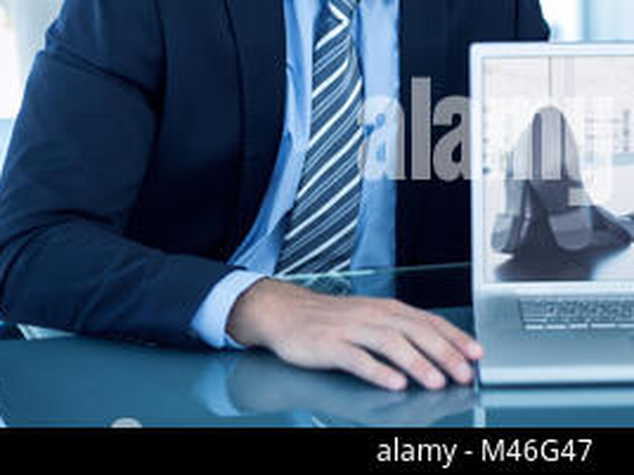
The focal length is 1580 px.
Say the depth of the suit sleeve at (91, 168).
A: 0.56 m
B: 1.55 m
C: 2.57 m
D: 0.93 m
B
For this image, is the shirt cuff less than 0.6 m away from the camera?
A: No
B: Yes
A
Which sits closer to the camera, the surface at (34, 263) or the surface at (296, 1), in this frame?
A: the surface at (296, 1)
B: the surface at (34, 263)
B
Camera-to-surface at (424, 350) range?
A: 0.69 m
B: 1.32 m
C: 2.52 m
B
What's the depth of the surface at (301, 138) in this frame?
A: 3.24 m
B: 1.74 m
B
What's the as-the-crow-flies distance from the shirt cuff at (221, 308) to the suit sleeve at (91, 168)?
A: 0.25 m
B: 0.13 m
A
